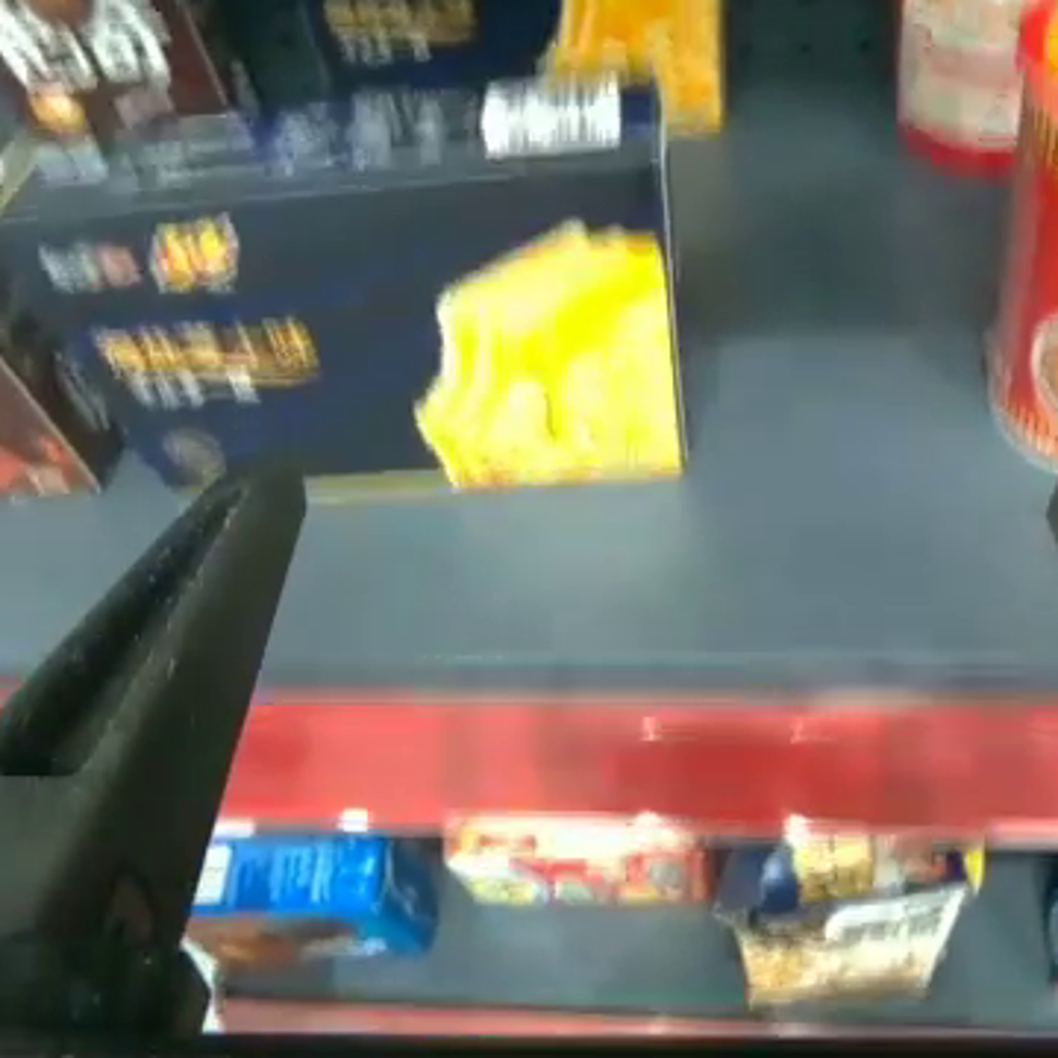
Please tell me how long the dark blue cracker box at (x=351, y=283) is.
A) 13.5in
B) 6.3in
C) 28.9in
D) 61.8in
B) 6.3in

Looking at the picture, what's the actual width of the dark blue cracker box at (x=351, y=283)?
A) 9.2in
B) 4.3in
B) 4.3in

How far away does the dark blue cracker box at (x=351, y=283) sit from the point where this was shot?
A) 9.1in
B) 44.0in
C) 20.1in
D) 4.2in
A) 9.1in

